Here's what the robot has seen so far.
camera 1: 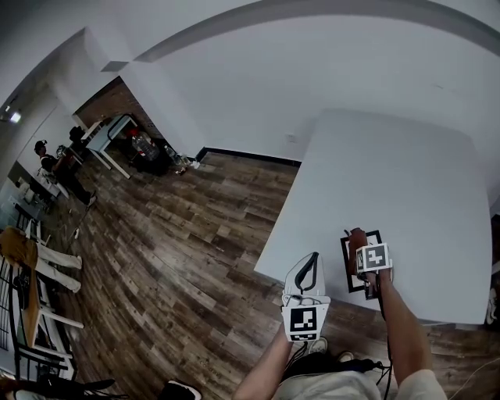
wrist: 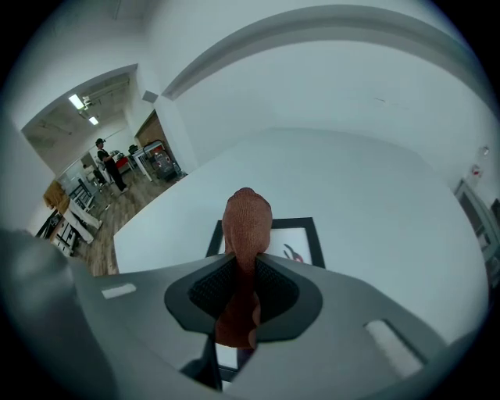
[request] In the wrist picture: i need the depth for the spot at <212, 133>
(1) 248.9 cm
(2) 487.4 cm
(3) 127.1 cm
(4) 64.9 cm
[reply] 3
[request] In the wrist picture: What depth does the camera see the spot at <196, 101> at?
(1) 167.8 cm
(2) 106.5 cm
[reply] 2
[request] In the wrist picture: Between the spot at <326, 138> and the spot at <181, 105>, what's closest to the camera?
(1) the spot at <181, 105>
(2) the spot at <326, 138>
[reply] 2
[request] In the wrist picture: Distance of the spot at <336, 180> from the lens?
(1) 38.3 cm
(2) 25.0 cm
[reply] 2
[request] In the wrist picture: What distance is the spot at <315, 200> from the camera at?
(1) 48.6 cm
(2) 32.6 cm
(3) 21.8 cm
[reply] 3
